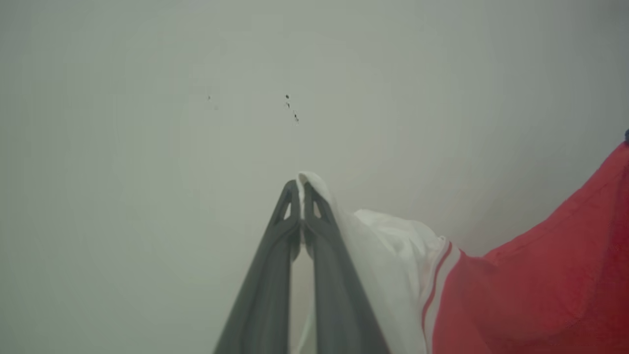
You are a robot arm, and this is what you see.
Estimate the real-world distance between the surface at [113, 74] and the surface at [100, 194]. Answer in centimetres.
Approximately 17.5 centimetres.
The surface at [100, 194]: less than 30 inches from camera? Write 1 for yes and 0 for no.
1
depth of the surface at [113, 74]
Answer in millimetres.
Approximately 339 millimetres.
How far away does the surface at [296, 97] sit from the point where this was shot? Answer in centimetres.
Approximately 34.7 centimetres.
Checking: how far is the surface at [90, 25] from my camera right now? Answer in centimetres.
Approximately 33.4 centimetres.
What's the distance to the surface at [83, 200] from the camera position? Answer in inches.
Approximately 12.7 inches.
